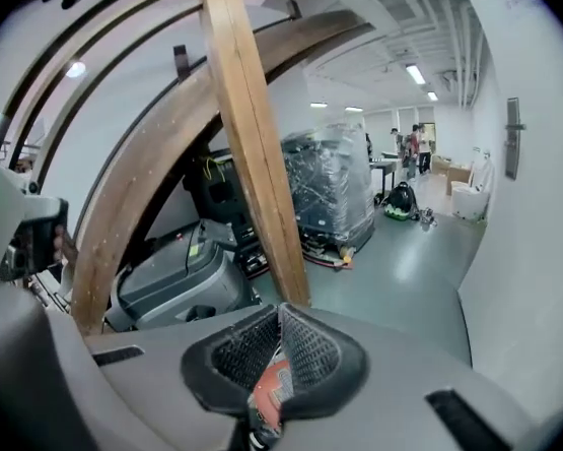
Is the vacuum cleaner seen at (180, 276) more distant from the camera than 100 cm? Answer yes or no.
No
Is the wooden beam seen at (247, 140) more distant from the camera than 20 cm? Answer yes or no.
Yes
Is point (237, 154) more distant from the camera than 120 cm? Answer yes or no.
No
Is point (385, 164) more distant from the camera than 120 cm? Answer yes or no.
Yes
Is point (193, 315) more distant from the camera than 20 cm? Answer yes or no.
Yes
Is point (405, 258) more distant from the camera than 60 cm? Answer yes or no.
Yes
